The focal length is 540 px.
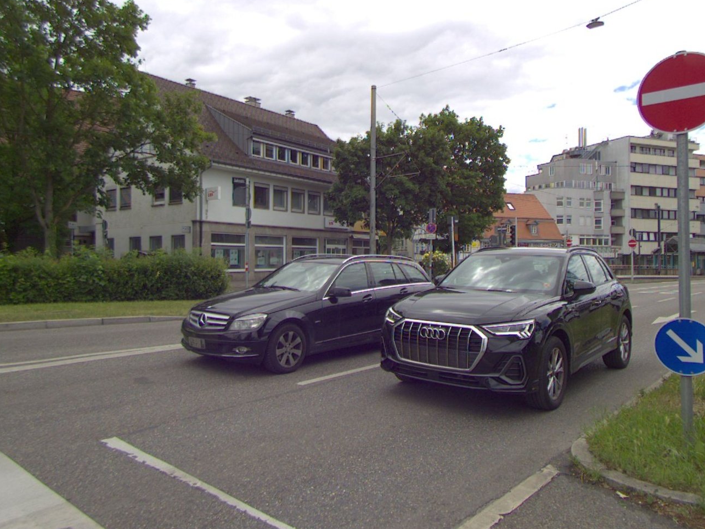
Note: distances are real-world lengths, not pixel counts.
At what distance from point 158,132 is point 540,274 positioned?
21997mm

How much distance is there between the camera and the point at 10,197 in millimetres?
25629

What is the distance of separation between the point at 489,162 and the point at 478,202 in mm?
4609

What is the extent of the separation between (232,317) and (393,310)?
6.85 ft

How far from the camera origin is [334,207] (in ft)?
107

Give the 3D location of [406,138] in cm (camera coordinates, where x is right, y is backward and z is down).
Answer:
(334, -3349, -753)

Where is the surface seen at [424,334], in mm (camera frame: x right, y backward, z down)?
(727, -5517, 676)

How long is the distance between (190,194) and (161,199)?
6460 millimetres

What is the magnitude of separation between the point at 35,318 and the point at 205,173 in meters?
20.2

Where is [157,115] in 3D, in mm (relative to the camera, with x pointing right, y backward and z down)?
(-8003, -21772, -5884)

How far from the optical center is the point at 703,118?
4.20m

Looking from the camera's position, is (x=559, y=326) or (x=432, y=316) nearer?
(x=432, y=316)

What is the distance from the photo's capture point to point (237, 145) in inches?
1250

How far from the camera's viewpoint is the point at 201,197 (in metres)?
29.1

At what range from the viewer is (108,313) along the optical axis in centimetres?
1093

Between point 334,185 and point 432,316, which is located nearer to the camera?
point 432,316

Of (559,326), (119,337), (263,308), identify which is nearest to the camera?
(559,326)

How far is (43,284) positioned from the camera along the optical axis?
589 inches

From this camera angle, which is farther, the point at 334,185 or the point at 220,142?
the point at 334,185

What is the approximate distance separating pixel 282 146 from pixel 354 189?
7.28 m

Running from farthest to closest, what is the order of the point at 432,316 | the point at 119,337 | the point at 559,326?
the point at 119,337 → the point at 559,326 → the point at 432,316

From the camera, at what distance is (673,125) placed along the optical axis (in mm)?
4187

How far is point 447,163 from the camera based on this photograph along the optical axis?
35460 mm
